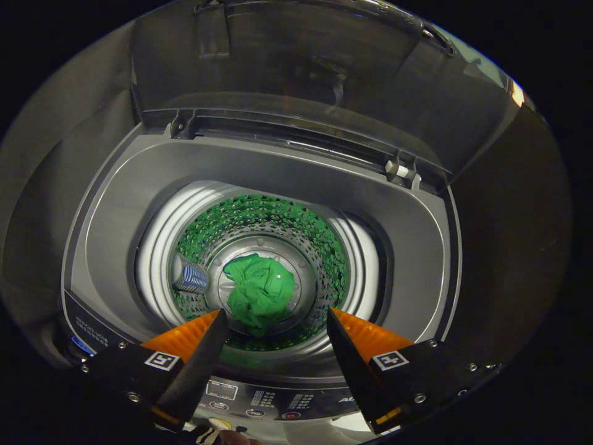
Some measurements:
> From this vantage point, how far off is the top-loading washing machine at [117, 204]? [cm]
14
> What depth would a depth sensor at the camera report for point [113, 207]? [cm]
13
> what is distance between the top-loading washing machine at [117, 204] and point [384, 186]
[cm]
26
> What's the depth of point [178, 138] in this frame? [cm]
16
